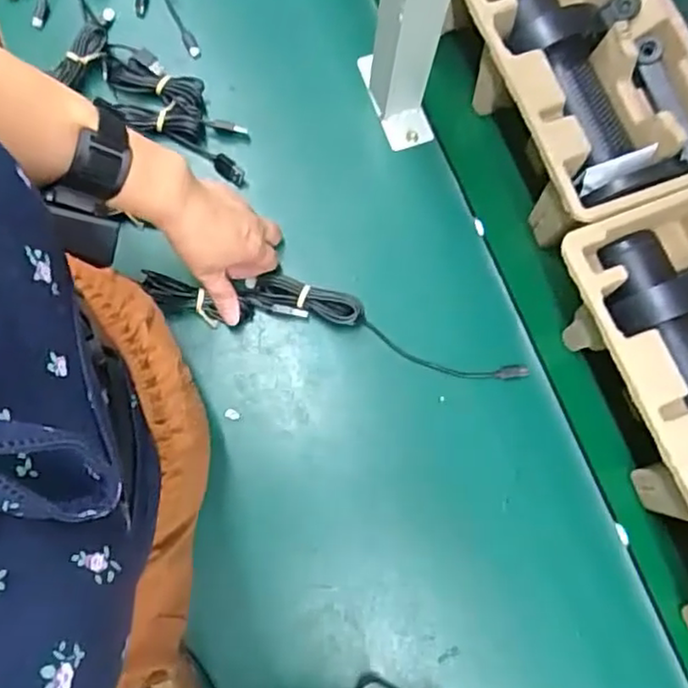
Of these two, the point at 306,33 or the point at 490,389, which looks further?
the point at 306,33

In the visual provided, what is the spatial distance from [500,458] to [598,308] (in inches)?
5.87

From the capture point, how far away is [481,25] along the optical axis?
1.667 ft

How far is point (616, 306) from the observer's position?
1.621 ft

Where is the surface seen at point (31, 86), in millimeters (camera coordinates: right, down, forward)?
(-183, -151, 373)

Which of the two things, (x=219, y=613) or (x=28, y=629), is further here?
(x=219, y=613)

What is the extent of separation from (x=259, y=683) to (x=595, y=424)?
0.353m

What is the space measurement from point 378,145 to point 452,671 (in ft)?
1.455

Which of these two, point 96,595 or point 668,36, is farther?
point 668,36

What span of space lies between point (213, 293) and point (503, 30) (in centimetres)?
31.1

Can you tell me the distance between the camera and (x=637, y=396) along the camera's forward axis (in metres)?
0.466

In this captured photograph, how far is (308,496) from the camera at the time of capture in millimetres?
545

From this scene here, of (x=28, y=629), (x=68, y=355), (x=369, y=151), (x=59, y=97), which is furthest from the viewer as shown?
(x=369, y=151)

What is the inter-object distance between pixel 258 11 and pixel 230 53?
5.2cm

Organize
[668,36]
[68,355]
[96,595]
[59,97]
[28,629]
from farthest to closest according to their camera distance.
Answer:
[668,36], [59,97], [68,355], [96,595], [28,629]

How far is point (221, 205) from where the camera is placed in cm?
49.1

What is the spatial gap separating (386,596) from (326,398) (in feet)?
0.532

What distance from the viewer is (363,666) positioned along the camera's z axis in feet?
1.686

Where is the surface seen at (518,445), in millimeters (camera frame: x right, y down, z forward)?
(143, 83, 553)

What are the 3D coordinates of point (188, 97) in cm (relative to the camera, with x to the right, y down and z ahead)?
(-14.0, -22.1, 58.1)

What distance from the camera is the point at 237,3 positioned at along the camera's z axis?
0.631m

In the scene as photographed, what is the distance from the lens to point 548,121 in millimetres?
499

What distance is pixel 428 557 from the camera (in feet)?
1.770
